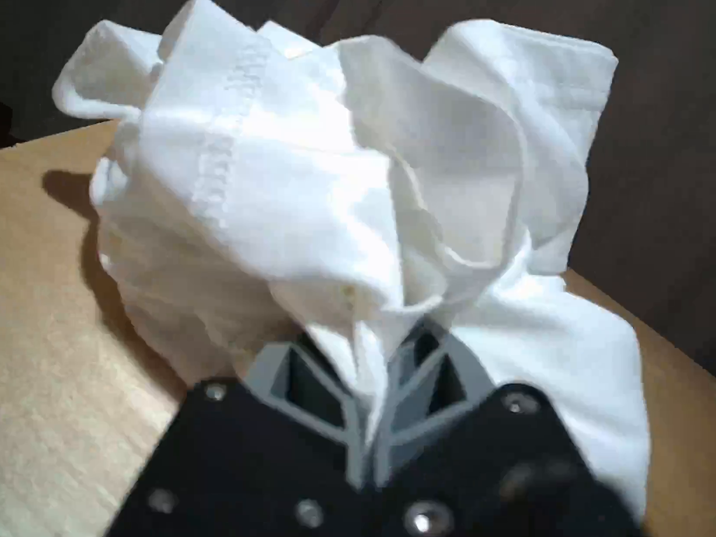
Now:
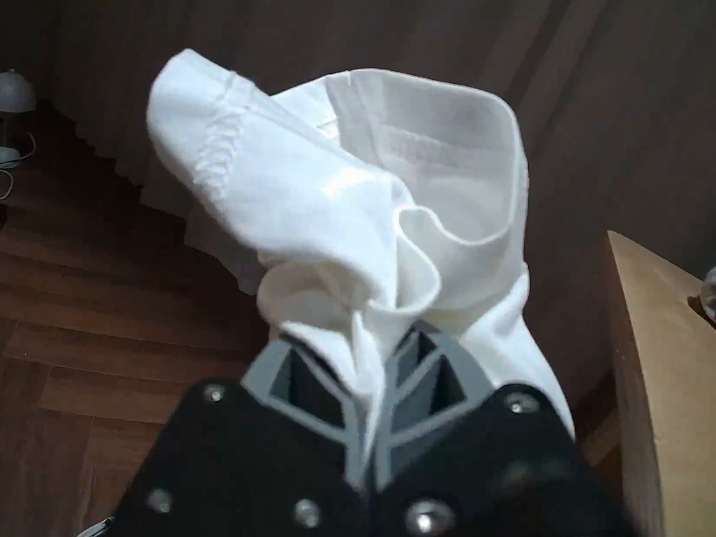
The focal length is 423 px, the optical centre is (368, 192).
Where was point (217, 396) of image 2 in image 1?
on the gripper
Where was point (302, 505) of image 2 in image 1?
on the gripper
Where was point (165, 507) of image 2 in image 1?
on the gripper
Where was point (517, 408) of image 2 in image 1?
on the gripper
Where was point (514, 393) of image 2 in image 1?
on the gripper
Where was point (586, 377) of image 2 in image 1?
hidden
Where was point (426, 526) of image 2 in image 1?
on the gripper
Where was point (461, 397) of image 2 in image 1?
on the gripper
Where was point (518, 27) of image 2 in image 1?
out of view
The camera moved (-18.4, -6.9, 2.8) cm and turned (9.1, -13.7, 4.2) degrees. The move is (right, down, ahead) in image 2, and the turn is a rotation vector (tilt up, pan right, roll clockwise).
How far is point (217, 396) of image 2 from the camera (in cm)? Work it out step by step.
In image 1: it moves with the camera, so can't triangulate
Depth ≈ 7.5 cm
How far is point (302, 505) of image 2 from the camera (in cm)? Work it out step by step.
In image 1: it moves with the camera, so can't triangulate
Depth ≈ 5.4 cm
